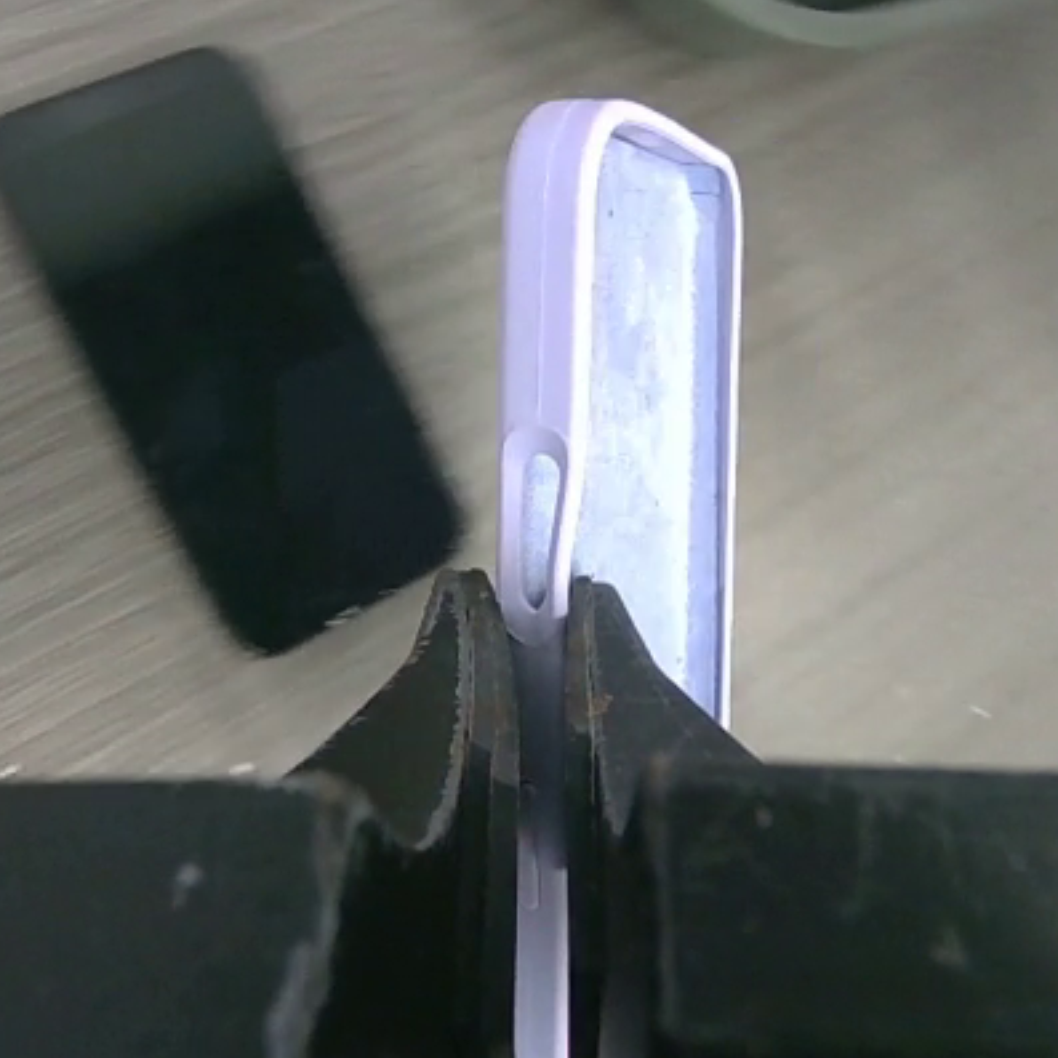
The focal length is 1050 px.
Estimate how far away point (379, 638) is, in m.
0.284
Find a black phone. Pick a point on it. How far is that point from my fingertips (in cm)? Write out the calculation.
Where the fingertips would meet: pixel (538, 597), depth: about 14.9 cm
Black phone: pixel (147, 185), depth: about 25.6 cm
Forward = object depth - fingertip depth = 25.6 - 14.9 = 10.7 cm
Right of the fingertips: about -9.9 cm
Down from the fingertips: about -8.8 cm
Total distance = sqrt(forward^2 + right^2 + down^2) = sqrt(10.7^2 + (-9.9)^2 + (-8.8)^2) = 17.0 cm
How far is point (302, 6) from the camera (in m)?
0.274
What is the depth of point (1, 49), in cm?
25.0
